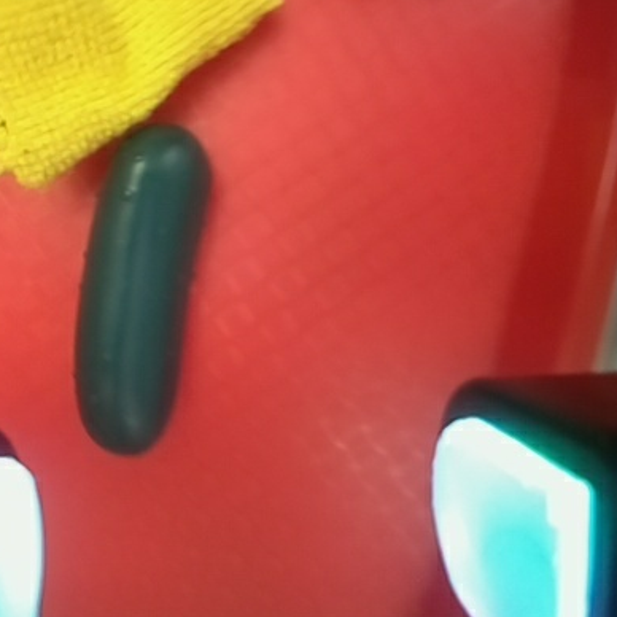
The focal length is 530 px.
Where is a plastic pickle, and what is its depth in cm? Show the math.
Position in the image: (140, 285)
Edge pixels: (109, 450), (165, 125)
Span in the image = √((165 - 109)² + (450 - 125)²) = 330 px
Physical span ≈ 7.5 cm
Depth = focal length · physical span / span in the image = 530 · 7.5 / 330 = 12.0 cm
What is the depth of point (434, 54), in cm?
12.8
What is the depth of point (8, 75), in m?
0.084
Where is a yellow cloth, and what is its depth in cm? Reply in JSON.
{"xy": [23, 10], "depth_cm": 8.3}
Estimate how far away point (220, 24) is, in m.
0.104
